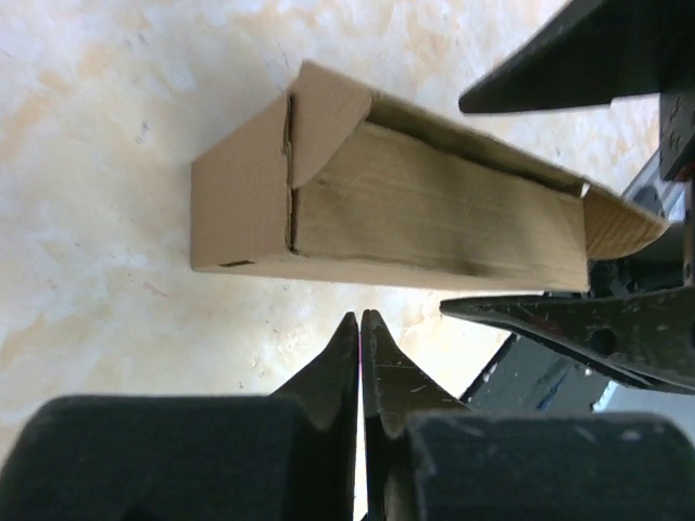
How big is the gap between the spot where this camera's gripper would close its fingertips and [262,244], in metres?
0.041

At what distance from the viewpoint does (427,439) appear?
0.106ft

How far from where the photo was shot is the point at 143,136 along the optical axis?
0.206 m

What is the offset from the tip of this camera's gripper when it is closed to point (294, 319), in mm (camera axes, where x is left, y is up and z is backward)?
(32, -11, -94)

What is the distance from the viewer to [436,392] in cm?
8.4

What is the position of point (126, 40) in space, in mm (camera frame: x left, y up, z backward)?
(95, 95, -204)

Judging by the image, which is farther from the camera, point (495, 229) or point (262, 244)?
point (495, 229)

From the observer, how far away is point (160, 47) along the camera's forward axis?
213 millimetres

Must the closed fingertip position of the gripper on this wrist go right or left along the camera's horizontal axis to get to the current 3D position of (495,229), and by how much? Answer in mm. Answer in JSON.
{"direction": "right", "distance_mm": 58}

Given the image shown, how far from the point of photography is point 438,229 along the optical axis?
178 mm

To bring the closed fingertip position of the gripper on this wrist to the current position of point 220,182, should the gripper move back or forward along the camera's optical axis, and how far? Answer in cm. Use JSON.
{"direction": "forward", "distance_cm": 3.7}

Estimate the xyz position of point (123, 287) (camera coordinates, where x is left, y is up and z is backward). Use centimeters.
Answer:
(9.3, -1.1, -19.8)

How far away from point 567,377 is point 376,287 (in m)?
0.208

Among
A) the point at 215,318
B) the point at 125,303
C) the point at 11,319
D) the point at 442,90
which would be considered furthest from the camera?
the point at 442,90

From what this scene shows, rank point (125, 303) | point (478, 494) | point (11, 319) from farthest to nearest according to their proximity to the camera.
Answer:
point (125, 303)
point (11, 319)
point (478, 494)

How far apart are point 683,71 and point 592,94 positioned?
0.116ft

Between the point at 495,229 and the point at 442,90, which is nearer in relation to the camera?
the point at 495,229

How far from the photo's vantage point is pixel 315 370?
9.5cm

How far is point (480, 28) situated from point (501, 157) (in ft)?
0.684

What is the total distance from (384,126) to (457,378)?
0.205 m

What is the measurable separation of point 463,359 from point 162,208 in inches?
8.37

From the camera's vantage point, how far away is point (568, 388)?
378 millimetres

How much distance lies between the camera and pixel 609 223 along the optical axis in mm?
236

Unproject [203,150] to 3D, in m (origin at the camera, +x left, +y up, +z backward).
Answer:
(0.067, 0.052, -0.221)

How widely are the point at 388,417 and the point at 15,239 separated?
172 millimetres

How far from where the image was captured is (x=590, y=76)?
0.582 ft

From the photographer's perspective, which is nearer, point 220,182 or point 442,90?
point 220,182
